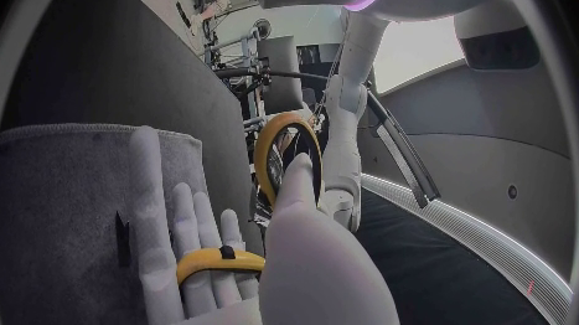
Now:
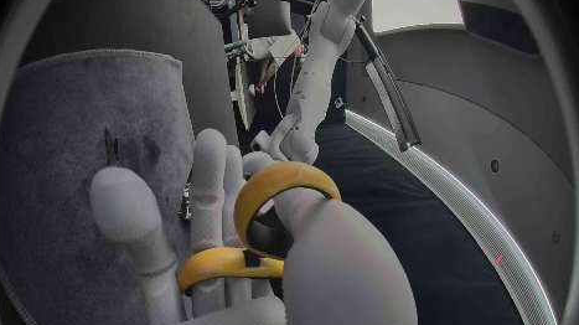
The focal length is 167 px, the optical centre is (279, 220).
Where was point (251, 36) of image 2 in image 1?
[267, 112]
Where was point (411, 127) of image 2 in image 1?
[427, 180]
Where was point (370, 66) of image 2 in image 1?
[380, 128]
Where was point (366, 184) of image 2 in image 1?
[387, 246]
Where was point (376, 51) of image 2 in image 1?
[385, 113]
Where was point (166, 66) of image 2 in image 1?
[186, 145]
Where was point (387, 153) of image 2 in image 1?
[404, 209]
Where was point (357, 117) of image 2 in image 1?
[371, 178]
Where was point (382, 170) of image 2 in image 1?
[402, 228]
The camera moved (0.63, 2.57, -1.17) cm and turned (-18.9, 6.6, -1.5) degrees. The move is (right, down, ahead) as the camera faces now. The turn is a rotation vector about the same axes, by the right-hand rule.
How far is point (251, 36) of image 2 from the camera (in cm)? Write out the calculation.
In image 1: (267, 112)
Lens distortion: too large to triangulate
Estimated depth ≈ 106.4 cm
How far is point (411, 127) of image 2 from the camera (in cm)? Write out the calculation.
In image 1: (427, 180)
Lens distortion: too large to triangulate
Estimated depth ≈ 54.2 cm
